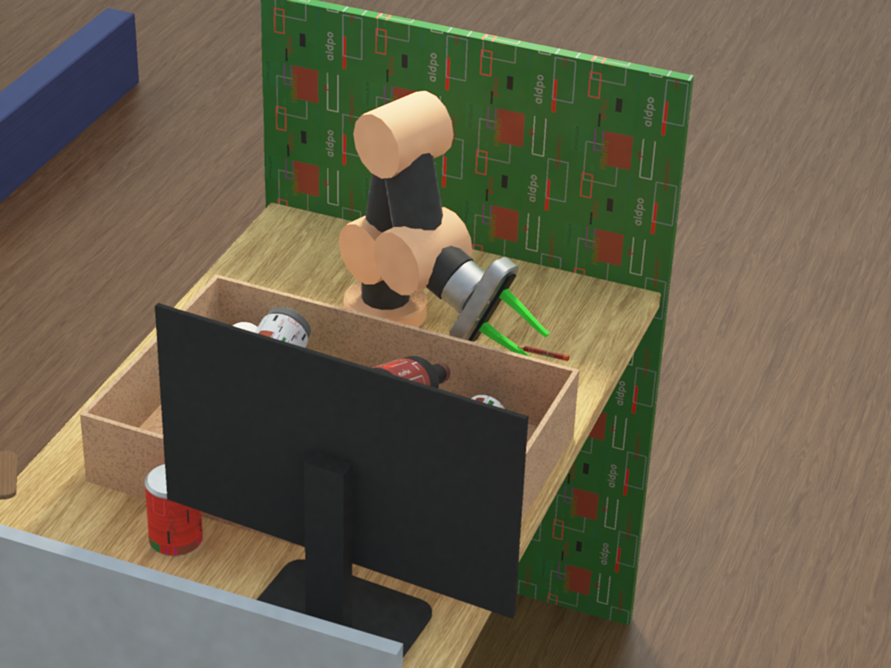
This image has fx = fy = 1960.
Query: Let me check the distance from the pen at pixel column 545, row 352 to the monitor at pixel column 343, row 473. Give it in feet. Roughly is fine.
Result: 2 ft
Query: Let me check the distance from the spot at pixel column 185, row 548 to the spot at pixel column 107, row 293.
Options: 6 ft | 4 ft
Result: 6 ft
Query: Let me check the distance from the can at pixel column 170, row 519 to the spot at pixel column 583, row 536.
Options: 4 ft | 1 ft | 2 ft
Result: 4 ft
